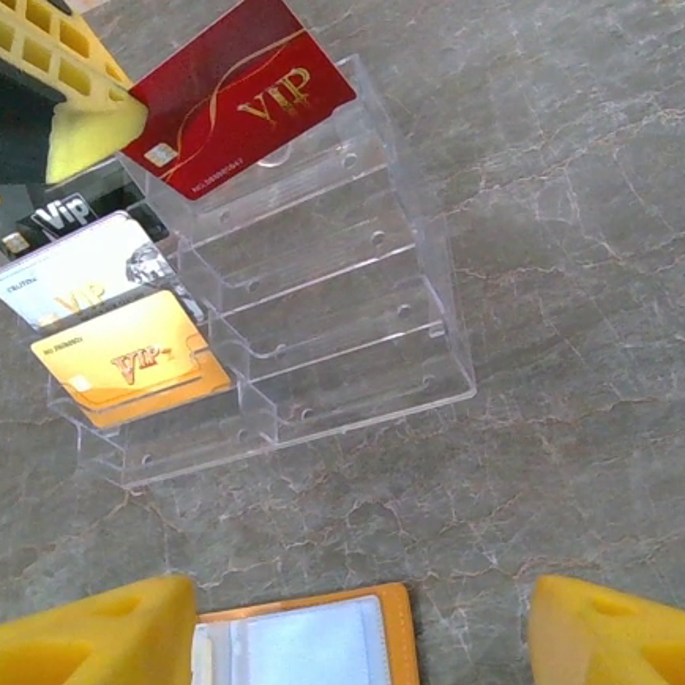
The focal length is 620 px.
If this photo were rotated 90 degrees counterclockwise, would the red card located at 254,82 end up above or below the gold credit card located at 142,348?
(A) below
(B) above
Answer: (B) above
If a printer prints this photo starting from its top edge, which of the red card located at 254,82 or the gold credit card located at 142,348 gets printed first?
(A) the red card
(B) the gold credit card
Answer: (A) the red card
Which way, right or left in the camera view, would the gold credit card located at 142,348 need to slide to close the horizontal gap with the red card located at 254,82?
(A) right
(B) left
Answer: (A) right
